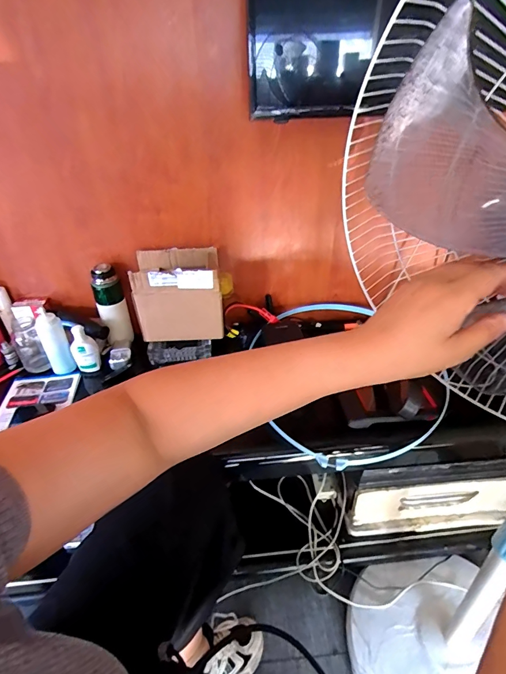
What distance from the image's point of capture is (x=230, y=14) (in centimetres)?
63.4

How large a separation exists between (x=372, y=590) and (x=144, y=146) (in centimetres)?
106.4

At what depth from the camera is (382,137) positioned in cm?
27.7

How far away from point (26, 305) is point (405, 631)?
3.684 ft

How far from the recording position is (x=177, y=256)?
0.858 meters

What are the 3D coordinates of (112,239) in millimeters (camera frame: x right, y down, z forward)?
(-326, -227, 859)

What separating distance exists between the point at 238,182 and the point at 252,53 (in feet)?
0.806

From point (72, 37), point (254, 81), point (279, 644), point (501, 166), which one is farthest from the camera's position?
point (279, 644)

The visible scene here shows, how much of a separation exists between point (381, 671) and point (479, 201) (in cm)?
86.1

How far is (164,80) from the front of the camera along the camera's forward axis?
0.669 metres

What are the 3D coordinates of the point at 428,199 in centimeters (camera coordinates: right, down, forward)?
(15.9, -12.5, 33.4)

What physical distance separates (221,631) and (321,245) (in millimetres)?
841

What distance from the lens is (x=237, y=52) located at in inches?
26.42

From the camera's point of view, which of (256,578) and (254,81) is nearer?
(254,81)

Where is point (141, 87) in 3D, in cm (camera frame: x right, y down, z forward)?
(-20.1, -44.8, 66.4)

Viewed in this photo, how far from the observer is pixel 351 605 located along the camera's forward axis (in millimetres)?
796

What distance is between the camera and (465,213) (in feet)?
1.087

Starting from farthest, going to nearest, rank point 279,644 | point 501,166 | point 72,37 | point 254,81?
point 279,644, point 72,37, point 254,81, point 501,166

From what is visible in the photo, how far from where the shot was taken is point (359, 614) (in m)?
0.786

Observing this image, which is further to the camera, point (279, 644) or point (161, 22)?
point (279, 644)

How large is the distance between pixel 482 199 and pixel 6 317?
99.9 centimetres

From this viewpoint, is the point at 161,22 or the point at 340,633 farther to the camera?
the point at 340,633

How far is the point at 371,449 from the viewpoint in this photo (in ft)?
2.393
